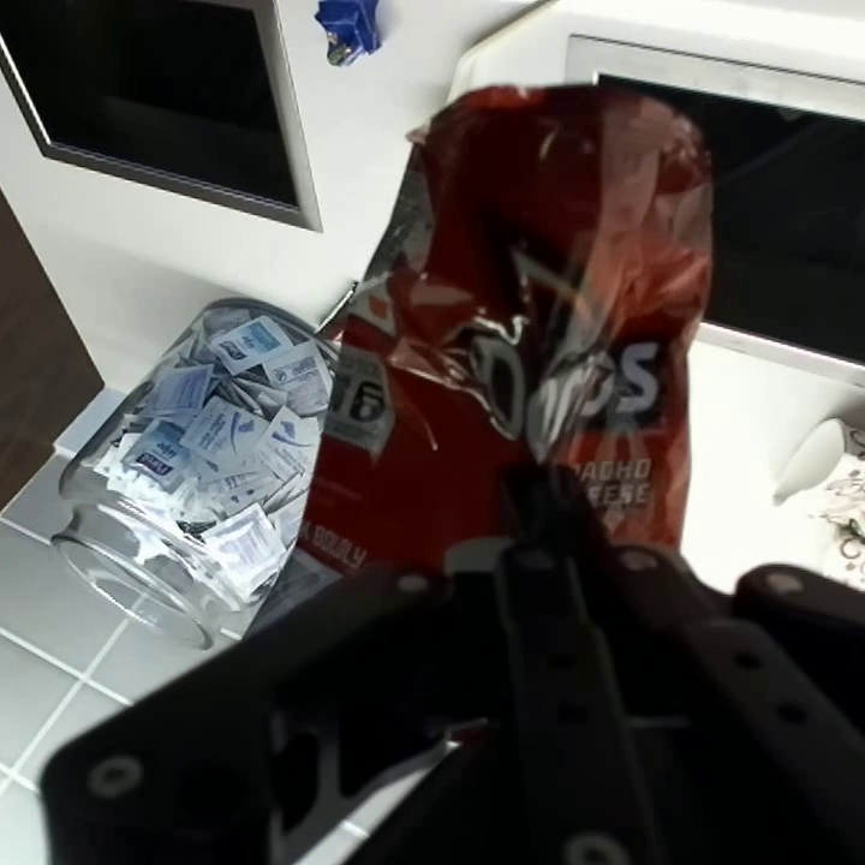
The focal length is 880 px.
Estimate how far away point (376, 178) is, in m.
0.594
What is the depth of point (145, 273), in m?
0.845
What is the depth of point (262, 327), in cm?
77.2
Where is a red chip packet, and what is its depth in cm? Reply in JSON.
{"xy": [528, 308], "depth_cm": 15.4}
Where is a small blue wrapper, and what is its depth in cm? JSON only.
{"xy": [351, 40], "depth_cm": 50.8}
